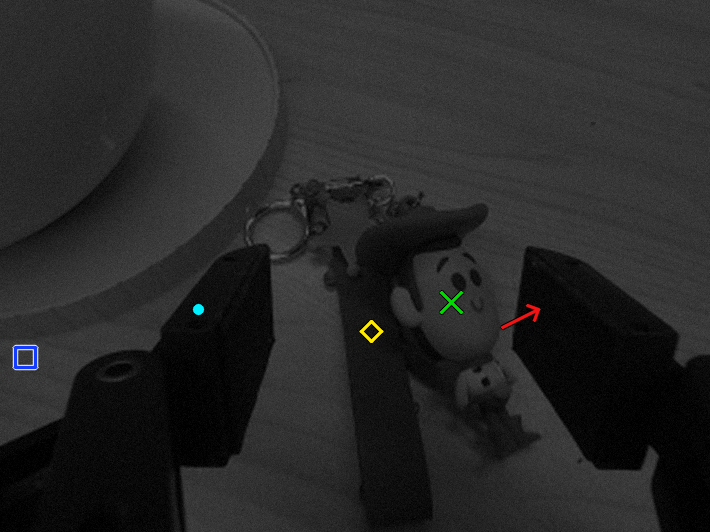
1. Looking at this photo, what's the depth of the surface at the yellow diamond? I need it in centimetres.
That's 14.2 cm.
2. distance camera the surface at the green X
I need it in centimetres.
I'd say 12.7 cm.
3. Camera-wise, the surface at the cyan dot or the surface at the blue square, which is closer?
Going with the surface at the cyan dot.
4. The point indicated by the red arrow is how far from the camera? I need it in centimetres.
Roughly 9.4 cm.
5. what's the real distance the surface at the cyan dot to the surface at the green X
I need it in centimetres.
~7.1 cm
